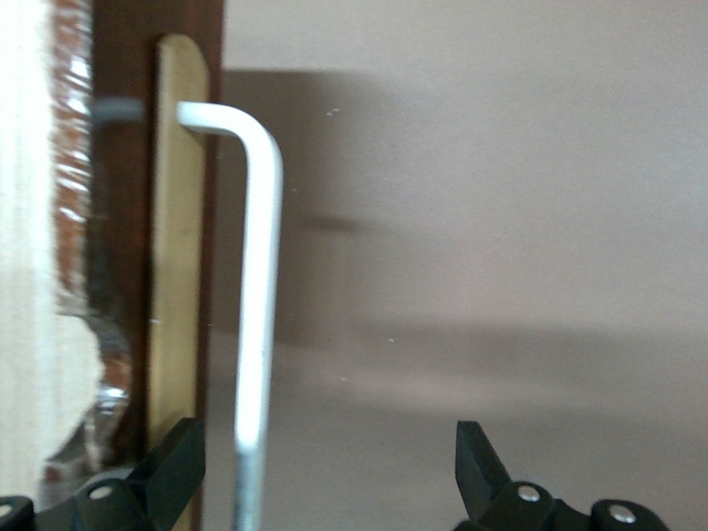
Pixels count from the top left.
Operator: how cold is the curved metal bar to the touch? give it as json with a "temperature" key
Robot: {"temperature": "can't tell from the photo"}
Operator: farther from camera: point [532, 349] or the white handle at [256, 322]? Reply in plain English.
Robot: Point [532, 349] is further.
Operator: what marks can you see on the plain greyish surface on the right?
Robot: it has a few tiny white specks scattered on it.
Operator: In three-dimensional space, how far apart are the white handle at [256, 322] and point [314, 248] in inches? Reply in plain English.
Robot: Best guess: 5.7 inches.
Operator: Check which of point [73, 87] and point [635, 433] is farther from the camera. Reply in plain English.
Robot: I think point [635, 433].
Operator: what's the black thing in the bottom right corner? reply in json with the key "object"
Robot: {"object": "gripper finger"}
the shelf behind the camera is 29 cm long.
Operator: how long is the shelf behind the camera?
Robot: it's 29 cm long.
